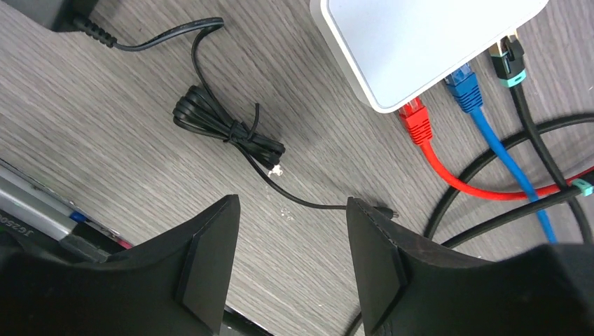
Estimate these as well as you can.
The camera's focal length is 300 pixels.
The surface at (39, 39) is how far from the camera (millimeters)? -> 135 mm
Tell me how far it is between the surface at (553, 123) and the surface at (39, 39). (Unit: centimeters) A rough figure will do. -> 30 cm
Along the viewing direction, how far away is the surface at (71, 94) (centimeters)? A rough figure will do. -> 15 cm
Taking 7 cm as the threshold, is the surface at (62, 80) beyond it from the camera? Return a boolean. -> true
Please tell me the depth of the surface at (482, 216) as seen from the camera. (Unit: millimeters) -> 235 mm
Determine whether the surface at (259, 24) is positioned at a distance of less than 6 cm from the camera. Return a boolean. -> false
